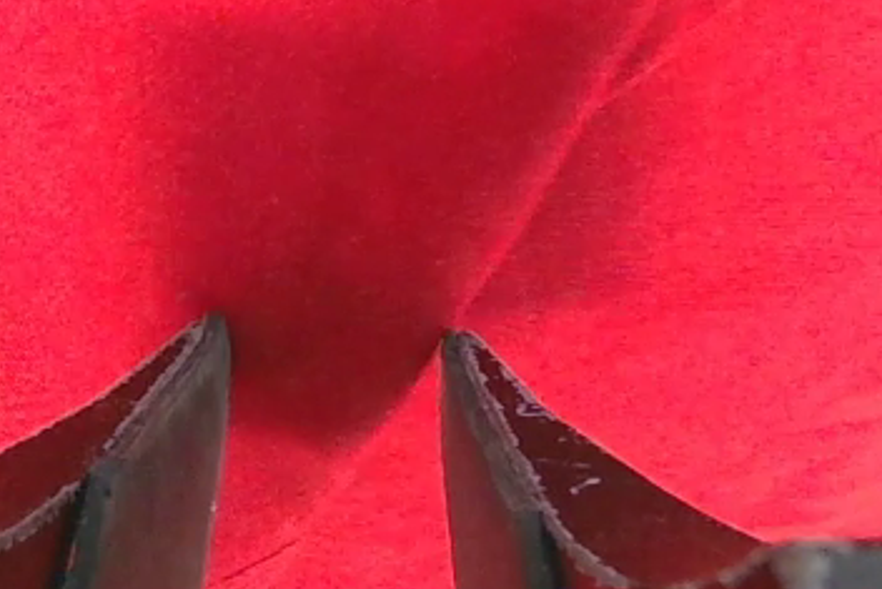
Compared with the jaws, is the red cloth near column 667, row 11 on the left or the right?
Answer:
Right
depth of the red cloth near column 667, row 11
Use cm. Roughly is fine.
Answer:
15 centimeters
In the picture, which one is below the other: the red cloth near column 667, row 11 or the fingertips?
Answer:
The fingertips
